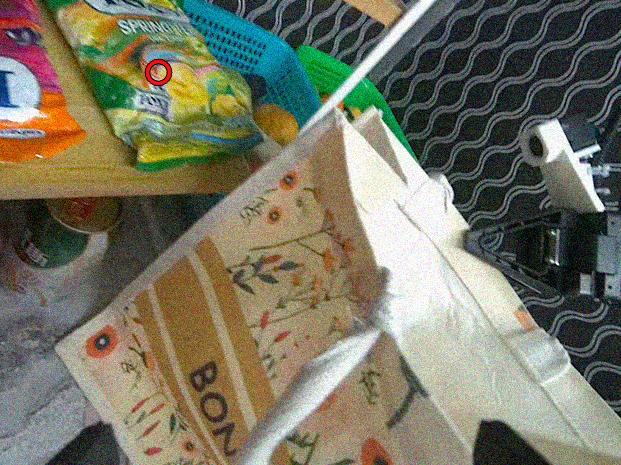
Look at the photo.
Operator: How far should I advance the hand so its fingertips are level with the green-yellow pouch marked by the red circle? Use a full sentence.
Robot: Along where the gripper points, the separation between its tips and the green-yellow pouch marked by the red circle is 250 mm.
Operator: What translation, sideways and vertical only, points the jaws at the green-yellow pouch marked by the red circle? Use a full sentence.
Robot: The lateral and vertical move bringing the gripper in line with the green-yellow pouch marked by the red circle is 97 mm left and 35 mm up.
